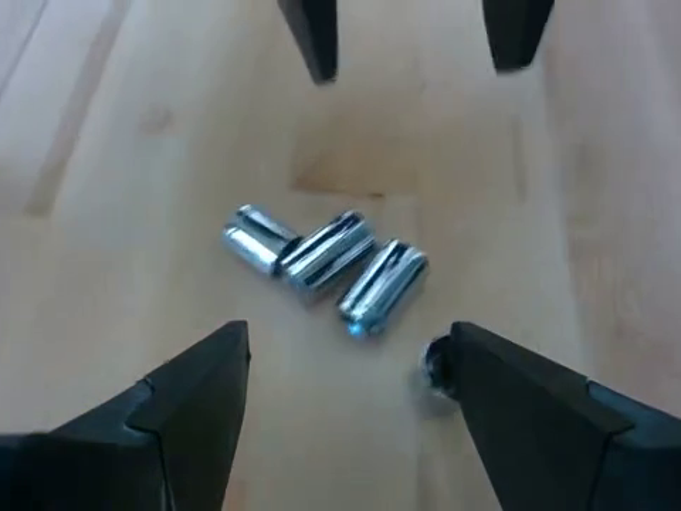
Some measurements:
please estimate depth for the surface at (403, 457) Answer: about 12 centimetres
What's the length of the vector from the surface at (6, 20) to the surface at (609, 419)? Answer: about 28 centimetres
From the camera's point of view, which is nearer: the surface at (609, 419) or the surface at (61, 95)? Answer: the surface at (609, 419)
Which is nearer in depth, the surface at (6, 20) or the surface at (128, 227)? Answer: the surface at (128, 227)
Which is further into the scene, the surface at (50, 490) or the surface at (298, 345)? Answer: the surface at (298, 345)
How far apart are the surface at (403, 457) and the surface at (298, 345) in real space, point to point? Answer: about 4 centimetres
